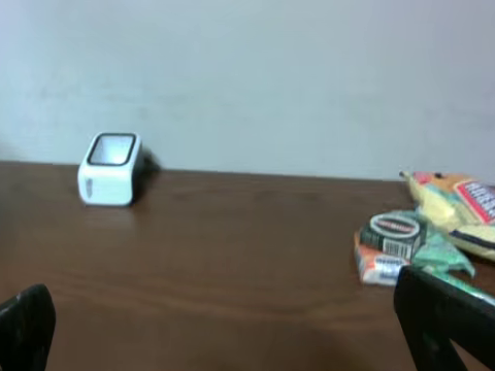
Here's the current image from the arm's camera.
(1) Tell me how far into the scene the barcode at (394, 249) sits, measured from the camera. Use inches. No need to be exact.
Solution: Maybe 16 inches.
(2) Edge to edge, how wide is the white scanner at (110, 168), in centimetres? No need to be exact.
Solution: About 9 centimetres.
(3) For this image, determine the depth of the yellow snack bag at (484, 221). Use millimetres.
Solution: Approximately 435 millimetres.
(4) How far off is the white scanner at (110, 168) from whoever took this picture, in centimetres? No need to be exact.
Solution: The white scanner at (110, 168) sits about 53 centimetres away.
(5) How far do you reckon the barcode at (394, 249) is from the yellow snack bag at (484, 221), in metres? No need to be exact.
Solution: Straight line: 0.15 metres.
